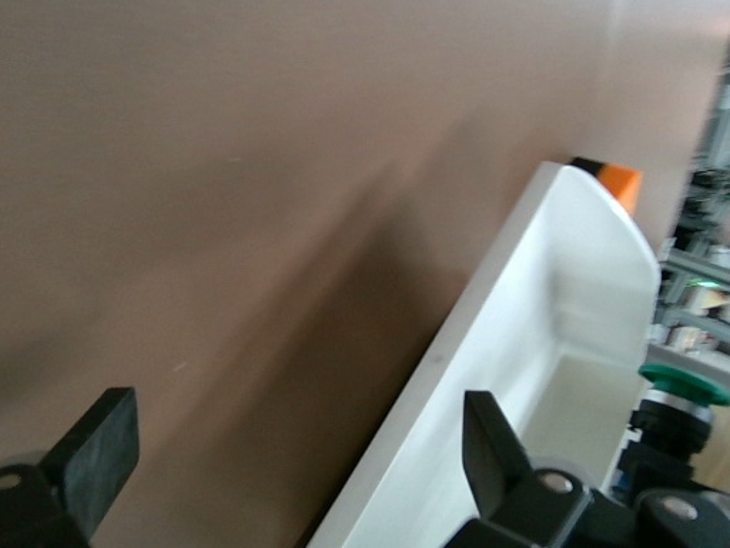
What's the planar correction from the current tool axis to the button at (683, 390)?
right: 24.2cm, down: 7.4cm
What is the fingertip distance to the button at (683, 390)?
31.9cm
